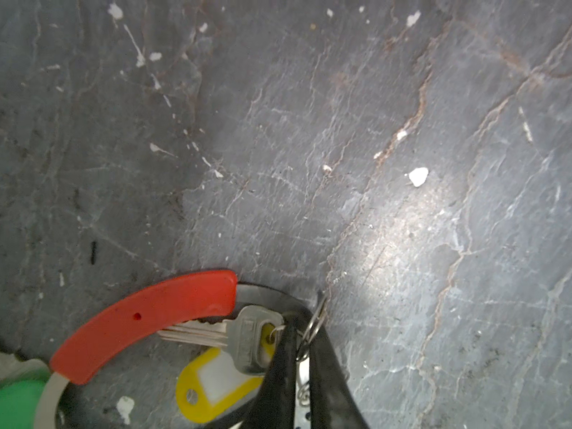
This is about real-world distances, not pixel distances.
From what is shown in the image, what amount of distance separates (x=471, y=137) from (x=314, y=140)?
0.205 ft

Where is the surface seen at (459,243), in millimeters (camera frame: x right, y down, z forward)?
(73, 11, 96)

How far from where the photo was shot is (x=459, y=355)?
0.103m

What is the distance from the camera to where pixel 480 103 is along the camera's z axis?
3.42 inches

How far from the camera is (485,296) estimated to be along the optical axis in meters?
0.098

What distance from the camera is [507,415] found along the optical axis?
0.347 feet

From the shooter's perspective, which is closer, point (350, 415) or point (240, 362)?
point (350, 415)

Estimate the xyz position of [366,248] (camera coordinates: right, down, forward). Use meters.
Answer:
(0.034, 0.013, 0.099)

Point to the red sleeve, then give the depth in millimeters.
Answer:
[147, 319], 107 millimeters

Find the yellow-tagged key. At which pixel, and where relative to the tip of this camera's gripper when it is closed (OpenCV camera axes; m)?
[252, 341], offset (-0.020, 0.003, 0.009)

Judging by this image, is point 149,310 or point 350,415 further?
point 149,310

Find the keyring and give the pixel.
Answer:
[269, 293]

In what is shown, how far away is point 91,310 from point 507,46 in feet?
0.648

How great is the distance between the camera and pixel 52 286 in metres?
0.112

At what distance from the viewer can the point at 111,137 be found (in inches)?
3.94

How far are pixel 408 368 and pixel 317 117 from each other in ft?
0.357

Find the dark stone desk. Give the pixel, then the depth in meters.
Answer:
(424,111), 0.089 meters

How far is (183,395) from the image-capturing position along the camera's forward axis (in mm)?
112

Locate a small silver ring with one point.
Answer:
(315, 323)

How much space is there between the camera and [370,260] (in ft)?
0.327

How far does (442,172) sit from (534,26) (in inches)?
2.39
